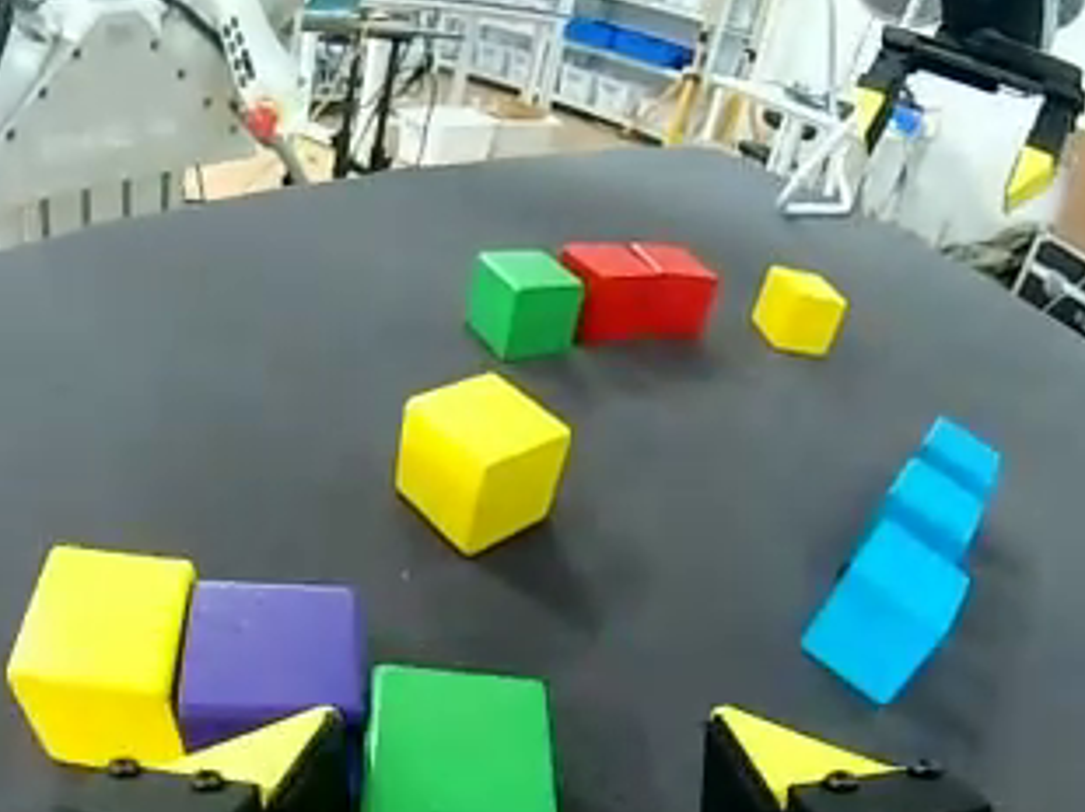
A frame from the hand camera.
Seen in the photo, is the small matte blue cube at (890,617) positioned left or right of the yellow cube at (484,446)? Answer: right
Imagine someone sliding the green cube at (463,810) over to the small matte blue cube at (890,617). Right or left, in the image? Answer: right
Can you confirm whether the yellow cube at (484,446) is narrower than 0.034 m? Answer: no
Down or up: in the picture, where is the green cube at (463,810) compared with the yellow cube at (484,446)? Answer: down
